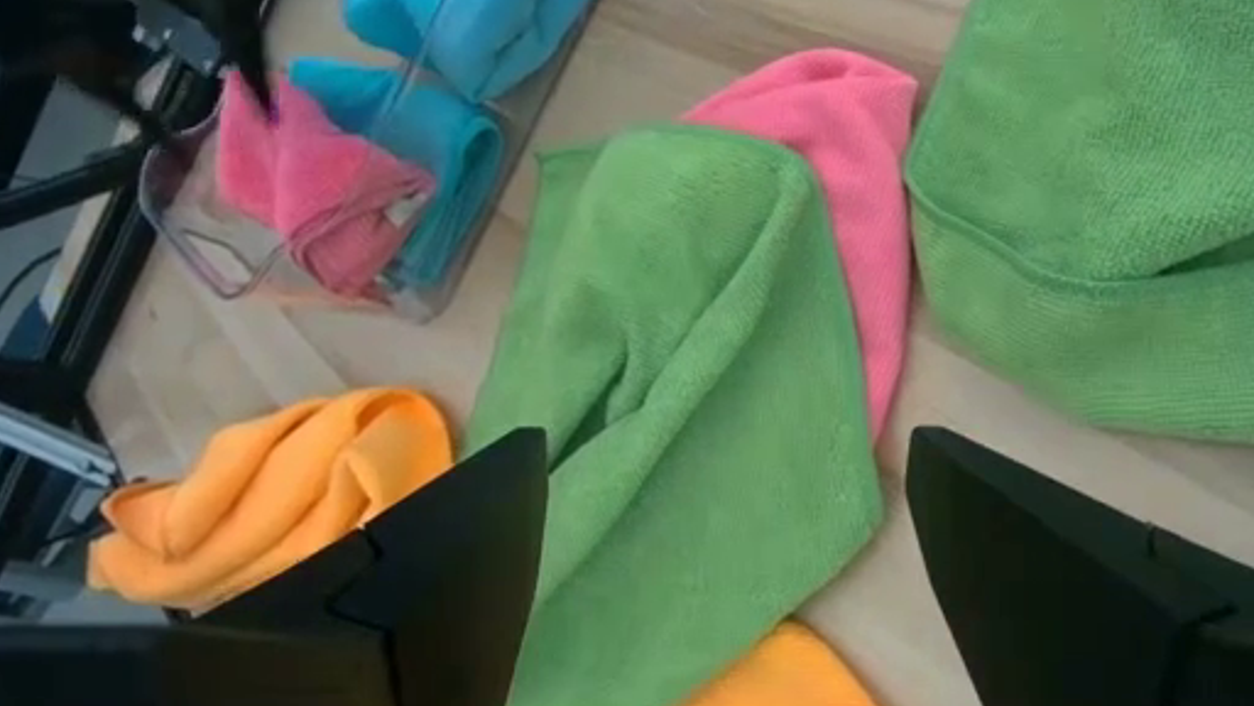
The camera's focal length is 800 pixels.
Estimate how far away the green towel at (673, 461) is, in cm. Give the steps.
True size ~ 21.2 cm
Edges: (642, 131), (695, 688)
Size in pixels = sqrt((695 - 642)**2 + (688 - 131)**2) = 560 px
Depth = focal length * true size / size in pixels = 800 * 21.2 / 560 = 30.3 cm
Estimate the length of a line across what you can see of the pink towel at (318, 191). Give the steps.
True size ~ 11.3 cm
Edges: (219, 126), (401, 246)
Size in pixels = sqrt((401 - 219)**2 + (246 - 126)**2) = 218 px
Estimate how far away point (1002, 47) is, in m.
0.288
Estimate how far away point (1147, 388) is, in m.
0.235
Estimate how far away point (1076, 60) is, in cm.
26.9
